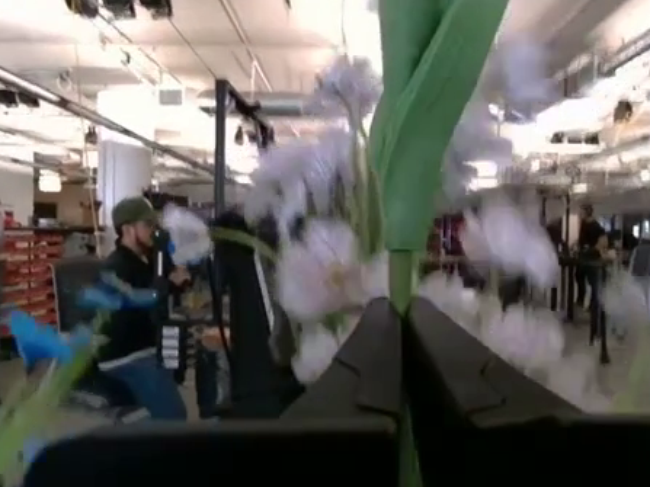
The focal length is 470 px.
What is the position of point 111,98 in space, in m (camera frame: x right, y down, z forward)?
(-2.210, -1.509, 4.967)

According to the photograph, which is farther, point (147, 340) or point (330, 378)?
point (147, 340)

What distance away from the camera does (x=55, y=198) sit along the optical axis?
4.910m

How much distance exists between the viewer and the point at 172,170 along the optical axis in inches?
205.87

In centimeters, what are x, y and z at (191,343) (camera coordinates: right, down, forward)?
(-56.2, 42.3, 201.6)

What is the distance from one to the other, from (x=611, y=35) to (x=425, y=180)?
5.020 m

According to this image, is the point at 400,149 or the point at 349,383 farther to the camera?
the point at 400,149

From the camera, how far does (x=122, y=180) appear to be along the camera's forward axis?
506.2cm

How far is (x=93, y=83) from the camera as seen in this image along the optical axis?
489.9 cm

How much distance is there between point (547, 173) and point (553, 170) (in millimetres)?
68

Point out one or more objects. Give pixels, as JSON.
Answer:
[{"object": "person", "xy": [138, 306]}]

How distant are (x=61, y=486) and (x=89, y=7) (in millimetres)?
4088

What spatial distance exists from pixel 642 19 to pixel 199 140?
432.2 centimetres

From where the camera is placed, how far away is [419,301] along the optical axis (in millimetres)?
99

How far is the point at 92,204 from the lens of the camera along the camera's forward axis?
197.65 inches

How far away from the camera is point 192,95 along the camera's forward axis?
5133 millimetres

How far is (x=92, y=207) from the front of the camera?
501.9 centimetres
